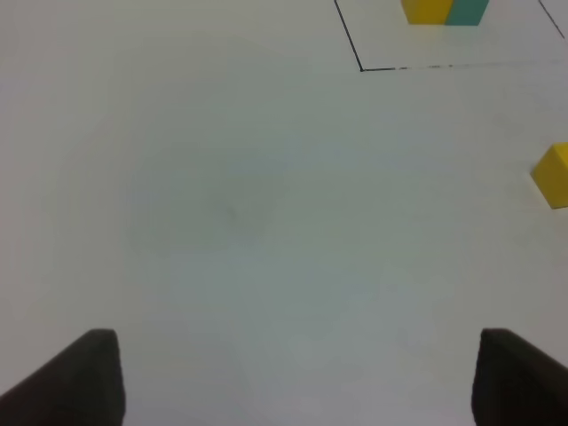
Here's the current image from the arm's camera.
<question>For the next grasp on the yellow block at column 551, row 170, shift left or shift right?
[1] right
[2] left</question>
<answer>1</answer>
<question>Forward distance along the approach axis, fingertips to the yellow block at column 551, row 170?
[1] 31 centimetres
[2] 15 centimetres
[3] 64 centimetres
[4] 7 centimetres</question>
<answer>1</answer>
